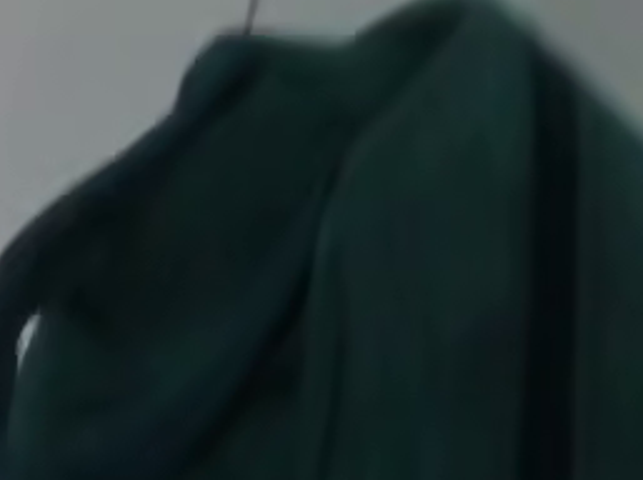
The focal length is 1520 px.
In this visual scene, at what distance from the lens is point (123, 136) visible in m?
0.74

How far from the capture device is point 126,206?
367mm

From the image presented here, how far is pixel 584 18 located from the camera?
1.14 m

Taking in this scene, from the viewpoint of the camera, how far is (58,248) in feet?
1.21

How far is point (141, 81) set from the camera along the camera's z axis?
73.5cm

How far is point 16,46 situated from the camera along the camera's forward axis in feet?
2.15
